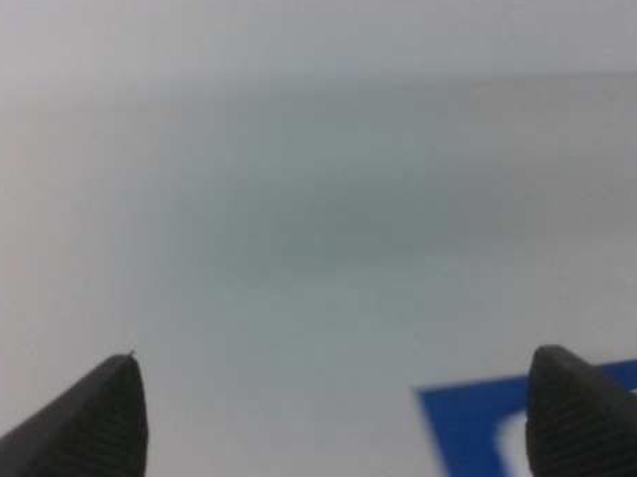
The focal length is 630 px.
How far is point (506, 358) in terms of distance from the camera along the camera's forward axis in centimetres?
44.9

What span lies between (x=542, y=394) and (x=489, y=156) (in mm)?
499

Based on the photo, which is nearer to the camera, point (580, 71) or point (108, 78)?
point (108, 78)

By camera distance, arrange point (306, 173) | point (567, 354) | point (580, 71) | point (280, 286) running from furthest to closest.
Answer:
point (580, 71)
point (306, 173)
point (280, 286)
point (567, 354)

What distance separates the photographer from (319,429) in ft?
1.276

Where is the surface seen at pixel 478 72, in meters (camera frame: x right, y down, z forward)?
(0.155, -0.162, 0.613)

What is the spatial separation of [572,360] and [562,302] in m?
0.407

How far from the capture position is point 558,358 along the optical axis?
0.357 ft

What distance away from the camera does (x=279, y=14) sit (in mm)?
514

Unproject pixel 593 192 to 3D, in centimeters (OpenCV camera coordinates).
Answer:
(24.6, -4.1, 56.7)

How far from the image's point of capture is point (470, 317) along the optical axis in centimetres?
47.4

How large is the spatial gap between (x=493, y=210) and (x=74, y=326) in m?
0.350

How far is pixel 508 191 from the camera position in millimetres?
561

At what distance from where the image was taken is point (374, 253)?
1.638 feet

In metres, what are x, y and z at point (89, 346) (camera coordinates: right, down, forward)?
(-0.145, 0.069, 0.398)

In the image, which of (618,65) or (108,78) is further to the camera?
(618,65)

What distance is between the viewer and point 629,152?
0.603 meters

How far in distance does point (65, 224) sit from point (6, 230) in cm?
4.0

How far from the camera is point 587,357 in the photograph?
0.456 meters

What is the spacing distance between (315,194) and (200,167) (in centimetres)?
9.8

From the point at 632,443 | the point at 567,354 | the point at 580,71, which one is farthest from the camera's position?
the point at 580,71

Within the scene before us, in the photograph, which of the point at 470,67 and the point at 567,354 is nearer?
the point at 567,354

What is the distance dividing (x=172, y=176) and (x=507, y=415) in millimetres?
310
